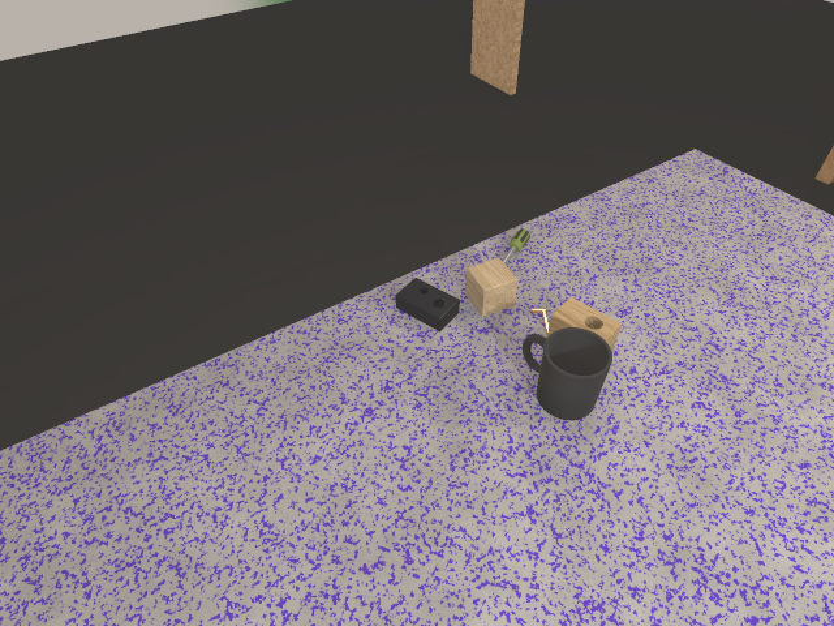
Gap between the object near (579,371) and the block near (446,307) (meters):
0.113
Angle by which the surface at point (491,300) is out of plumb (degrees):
0
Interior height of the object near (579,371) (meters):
0.071
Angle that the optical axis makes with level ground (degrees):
46
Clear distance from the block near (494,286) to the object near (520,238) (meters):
0.018
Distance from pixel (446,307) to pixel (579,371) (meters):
0.182
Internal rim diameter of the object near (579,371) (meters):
0.063
